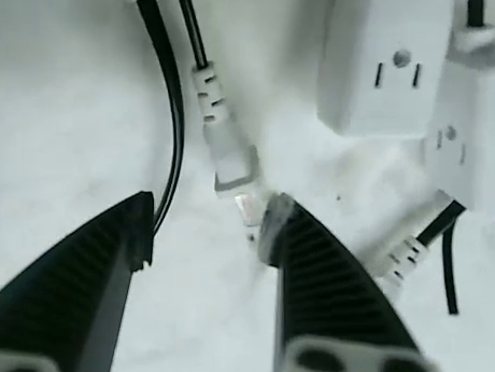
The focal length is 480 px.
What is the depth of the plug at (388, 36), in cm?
13.3
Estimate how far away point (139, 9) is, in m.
0.130
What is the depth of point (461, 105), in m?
0.149
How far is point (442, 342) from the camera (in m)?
0.216
